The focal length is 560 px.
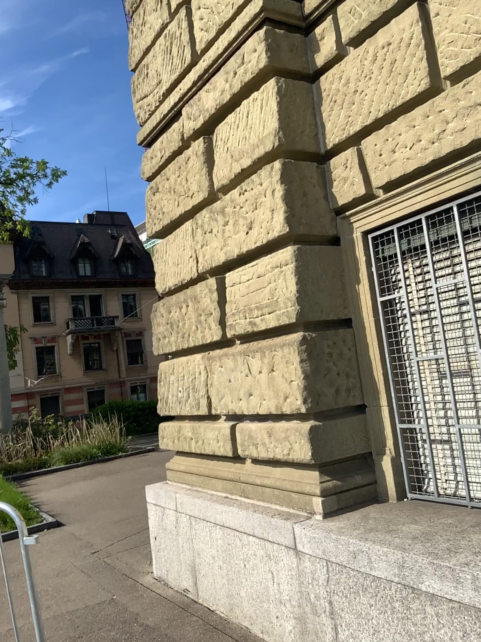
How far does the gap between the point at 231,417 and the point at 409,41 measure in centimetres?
240

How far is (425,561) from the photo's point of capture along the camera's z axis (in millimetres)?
2248

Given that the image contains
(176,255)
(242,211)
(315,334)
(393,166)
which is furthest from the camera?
(176,255)

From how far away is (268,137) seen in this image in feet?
11.1

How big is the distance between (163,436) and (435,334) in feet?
8.11

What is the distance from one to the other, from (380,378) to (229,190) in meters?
1.54

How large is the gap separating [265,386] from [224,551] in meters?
1.14

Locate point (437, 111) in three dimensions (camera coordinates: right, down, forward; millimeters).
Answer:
(945, -999, 2656)

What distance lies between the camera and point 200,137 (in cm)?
395

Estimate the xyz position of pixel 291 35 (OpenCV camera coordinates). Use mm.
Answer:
(308, -1708, 3328)

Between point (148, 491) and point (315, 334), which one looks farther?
point (148, 491)

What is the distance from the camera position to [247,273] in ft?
11.6

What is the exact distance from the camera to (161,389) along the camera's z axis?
182 inches

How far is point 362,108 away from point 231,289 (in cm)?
135

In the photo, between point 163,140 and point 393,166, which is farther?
point 163,140

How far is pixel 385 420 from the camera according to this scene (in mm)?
3210

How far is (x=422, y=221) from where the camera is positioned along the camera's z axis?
2922 mm

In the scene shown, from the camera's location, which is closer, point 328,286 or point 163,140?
point 328,286

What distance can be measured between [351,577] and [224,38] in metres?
3.31

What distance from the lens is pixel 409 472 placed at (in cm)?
318

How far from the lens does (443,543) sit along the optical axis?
231 cm

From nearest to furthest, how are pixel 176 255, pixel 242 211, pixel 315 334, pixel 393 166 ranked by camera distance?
pixel 393 166, pixel 315 334, pixel 242 211, pixel 176 255

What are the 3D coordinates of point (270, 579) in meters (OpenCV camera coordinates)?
(0.17, 1.45, 3.16)
